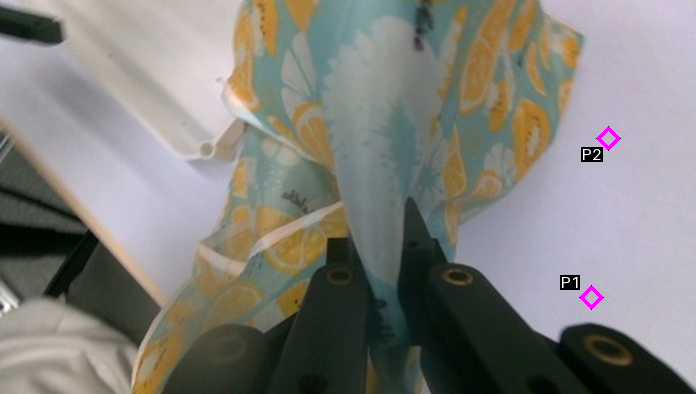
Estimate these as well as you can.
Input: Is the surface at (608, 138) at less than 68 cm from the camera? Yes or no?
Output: yes
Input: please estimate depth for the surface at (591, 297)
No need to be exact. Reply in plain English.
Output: In camera coordinates, the surface at (591, 297) has a depth of 28 cm.
